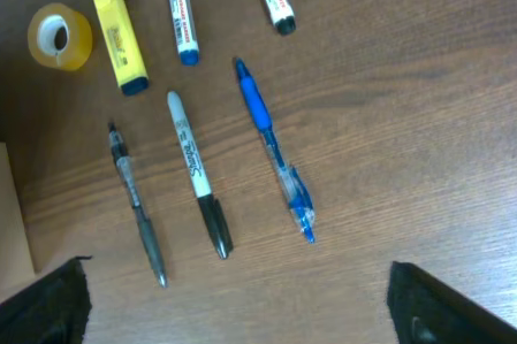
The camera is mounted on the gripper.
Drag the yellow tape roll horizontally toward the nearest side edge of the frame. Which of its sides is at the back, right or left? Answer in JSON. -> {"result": "right"}
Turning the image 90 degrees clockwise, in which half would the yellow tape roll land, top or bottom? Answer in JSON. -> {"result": "top"}
